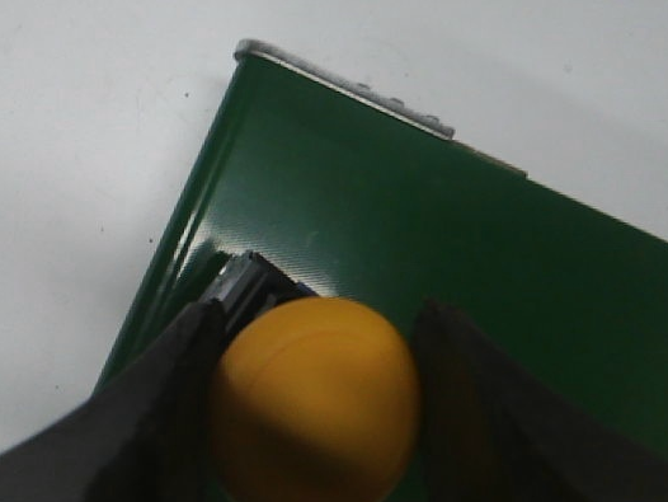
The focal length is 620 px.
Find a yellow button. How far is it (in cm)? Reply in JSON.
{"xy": [314, 395], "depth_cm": 10.9}
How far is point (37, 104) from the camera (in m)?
0.26
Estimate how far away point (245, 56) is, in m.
0.21
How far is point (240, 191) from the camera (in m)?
0.20
